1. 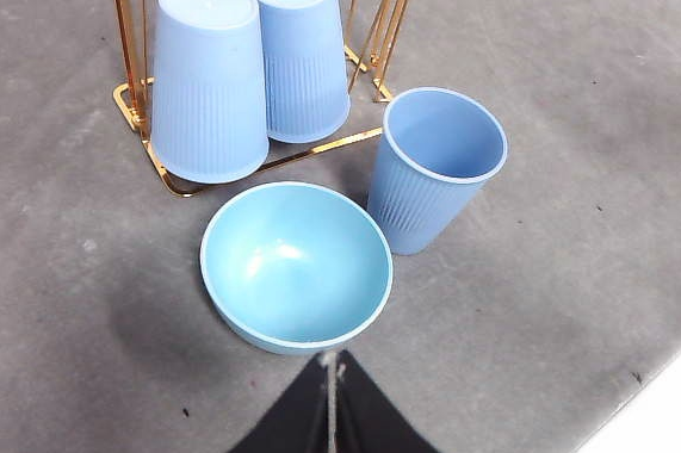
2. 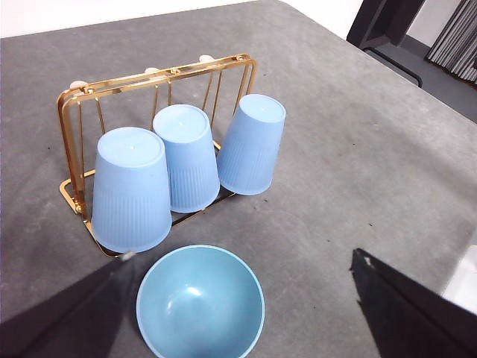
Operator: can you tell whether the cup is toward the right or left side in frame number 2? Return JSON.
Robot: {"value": "left"}
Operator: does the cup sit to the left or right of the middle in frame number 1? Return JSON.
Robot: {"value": "right"}
